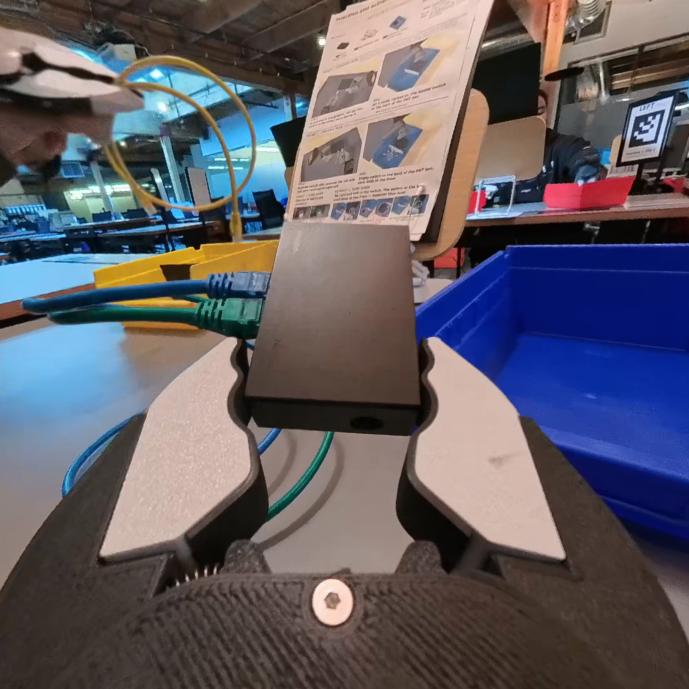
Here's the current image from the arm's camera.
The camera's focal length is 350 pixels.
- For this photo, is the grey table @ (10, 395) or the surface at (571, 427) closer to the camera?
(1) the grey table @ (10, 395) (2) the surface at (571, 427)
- (2) the surface at (571, 427)
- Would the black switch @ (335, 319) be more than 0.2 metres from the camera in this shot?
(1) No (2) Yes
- (1) No
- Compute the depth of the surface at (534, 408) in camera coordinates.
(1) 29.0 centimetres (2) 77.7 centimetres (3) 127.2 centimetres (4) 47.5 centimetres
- (1) 29.0 centimetres
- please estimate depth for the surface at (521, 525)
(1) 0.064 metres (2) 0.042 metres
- (1) 0.064 metres
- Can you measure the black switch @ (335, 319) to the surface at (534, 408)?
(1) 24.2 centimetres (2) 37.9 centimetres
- (1) 24.2 centimetres
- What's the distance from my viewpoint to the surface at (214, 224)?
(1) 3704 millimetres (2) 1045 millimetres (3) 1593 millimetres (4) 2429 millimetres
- (1) 3704 millimetres
